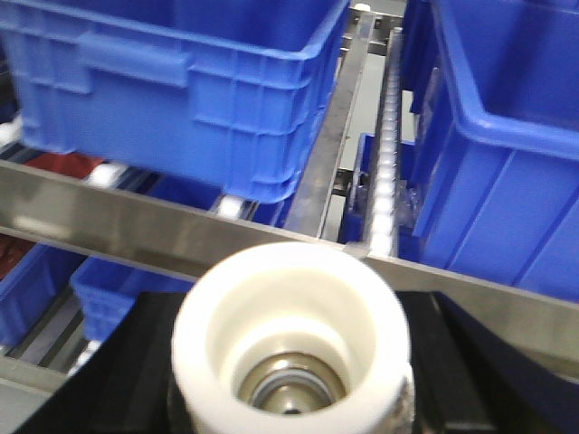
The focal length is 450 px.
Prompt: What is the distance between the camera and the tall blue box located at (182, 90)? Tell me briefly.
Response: Around 43.1 cm.

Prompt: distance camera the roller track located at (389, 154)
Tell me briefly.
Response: Somewhere near 61.7 cm.

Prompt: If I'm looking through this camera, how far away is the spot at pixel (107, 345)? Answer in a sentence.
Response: Its depth is about 8.8 cm.

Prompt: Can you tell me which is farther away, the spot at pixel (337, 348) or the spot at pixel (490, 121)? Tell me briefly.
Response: The spot at pixel (490, 121), I'd say.

